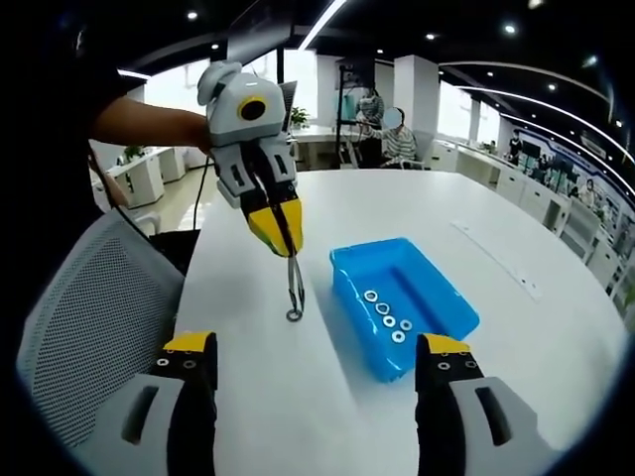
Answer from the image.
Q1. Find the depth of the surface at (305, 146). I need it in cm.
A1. 293.6 centimeters

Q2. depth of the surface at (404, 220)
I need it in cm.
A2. 44.8 centimeters

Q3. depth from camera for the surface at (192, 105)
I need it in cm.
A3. 294.9 centimeters

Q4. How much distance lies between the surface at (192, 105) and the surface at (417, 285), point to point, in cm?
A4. 468.8 centimeters

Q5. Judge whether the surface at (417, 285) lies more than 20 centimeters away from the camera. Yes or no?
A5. yes

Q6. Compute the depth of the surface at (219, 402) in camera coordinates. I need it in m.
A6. 0.143 meters

